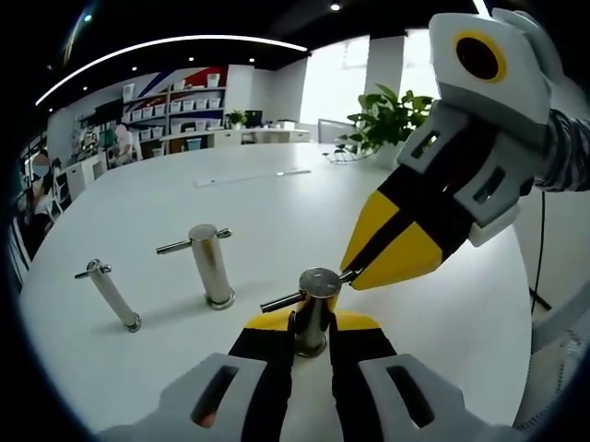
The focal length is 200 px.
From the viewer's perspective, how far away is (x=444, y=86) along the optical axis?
7.1 cm

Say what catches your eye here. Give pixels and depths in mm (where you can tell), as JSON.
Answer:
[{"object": "cotter pin", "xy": [281, 300]}, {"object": "white table", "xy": [277, 207], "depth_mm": 298}]

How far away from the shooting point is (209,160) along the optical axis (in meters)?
0.57

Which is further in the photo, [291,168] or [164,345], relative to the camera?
[291,168]

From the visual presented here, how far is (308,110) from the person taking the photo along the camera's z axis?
3.79m

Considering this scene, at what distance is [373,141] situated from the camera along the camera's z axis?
0.65m

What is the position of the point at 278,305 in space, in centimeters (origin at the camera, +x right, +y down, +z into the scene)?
(-1.2, 3.5, 7.9)

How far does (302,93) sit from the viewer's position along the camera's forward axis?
12.456 ft

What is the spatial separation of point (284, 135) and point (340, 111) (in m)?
1.13

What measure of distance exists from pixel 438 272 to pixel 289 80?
215.25 inches

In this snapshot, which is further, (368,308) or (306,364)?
(368,308)

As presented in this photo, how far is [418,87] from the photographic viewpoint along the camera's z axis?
1.79 metres

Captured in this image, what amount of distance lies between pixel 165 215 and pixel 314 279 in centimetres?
27.0

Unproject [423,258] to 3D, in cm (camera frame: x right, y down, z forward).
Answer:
(5.2, 1.5, 7.5)

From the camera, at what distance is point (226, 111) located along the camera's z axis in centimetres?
425.2

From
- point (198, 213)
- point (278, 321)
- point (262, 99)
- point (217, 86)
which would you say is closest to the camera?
point (278, 321)

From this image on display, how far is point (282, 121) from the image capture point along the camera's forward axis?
141.97 inches

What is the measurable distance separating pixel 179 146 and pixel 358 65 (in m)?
4.22
